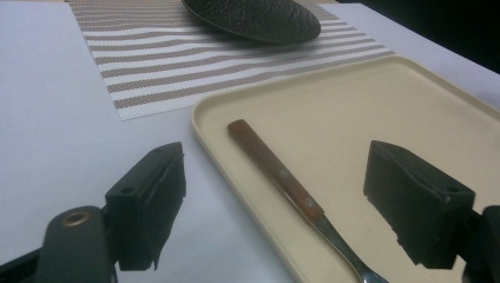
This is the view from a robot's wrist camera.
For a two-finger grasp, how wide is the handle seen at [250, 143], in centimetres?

1.5

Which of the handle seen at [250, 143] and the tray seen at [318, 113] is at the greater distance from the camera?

tray

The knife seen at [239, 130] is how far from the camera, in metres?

0.203

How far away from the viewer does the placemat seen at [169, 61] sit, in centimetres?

26.9

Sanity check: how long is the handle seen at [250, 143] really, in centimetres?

9.5

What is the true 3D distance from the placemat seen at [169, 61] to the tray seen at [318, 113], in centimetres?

16.5

